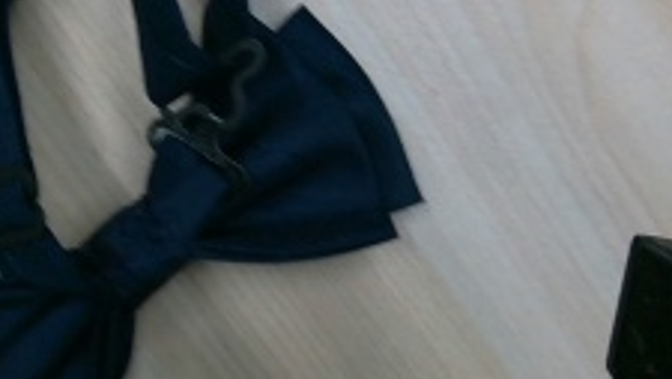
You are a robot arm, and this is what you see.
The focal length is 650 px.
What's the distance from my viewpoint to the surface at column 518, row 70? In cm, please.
15.2 cm

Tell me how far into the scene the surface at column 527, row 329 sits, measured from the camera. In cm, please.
15.2 cm

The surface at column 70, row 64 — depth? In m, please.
0.131 m

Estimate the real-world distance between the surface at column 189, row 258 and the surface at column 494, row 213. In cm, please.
6.9 cm

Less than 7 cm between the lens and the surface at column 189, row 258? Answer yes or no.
No

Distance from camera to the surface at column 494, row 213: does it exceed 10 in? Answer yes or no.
No

